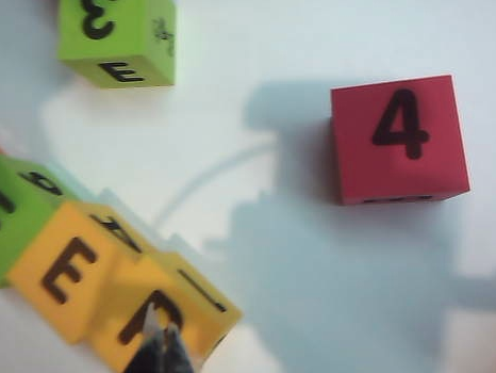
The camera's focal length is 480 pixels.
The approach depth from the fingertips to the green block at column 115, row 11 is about 19 centimetres.
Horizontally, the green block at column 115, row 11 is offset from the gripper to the left.
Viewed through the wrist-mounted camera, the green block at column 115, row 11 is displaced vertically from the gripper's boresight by 1 centimetre up.
